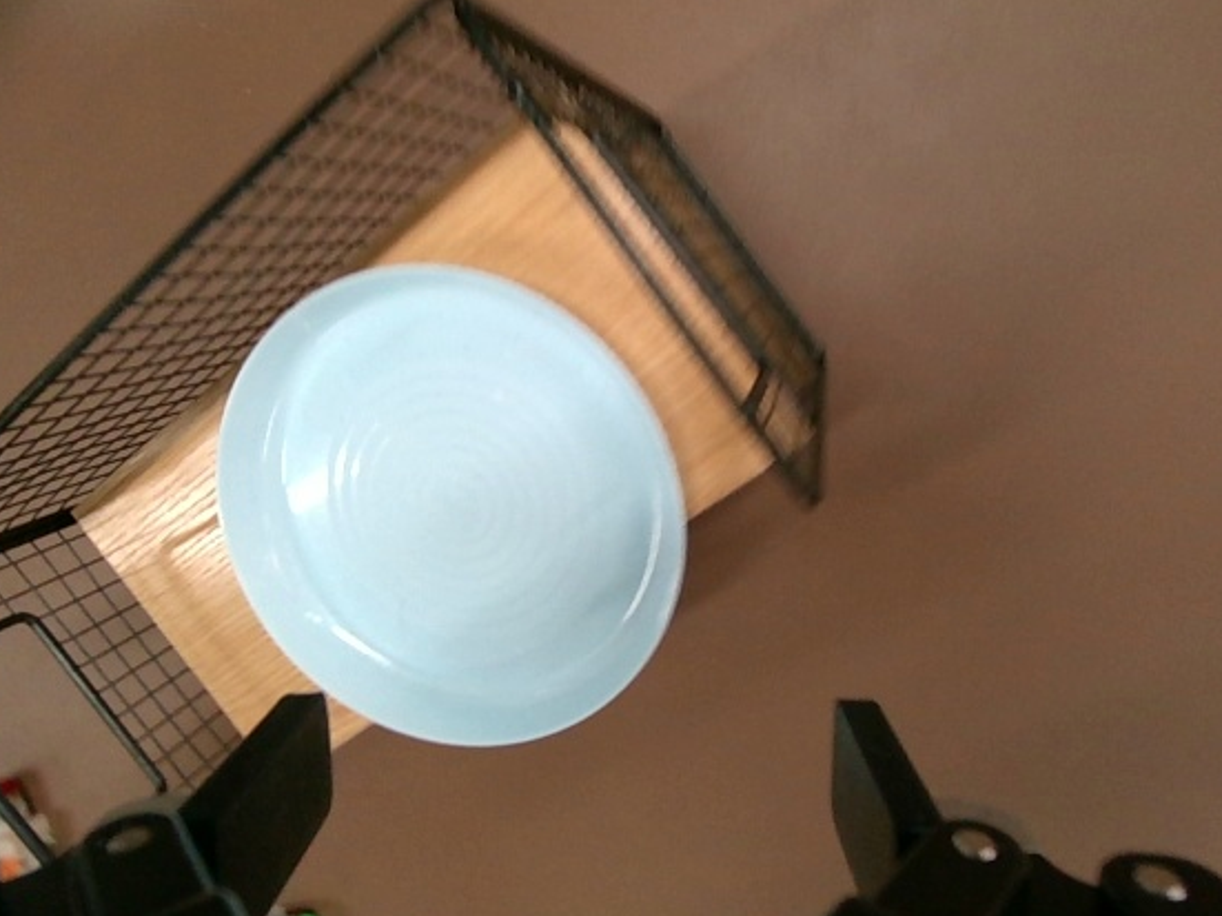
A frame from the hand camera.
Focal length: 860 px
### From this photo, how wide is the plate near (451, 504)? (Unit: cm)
17 cm.

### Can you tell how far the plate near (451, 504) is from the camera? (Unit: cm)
32 cm.

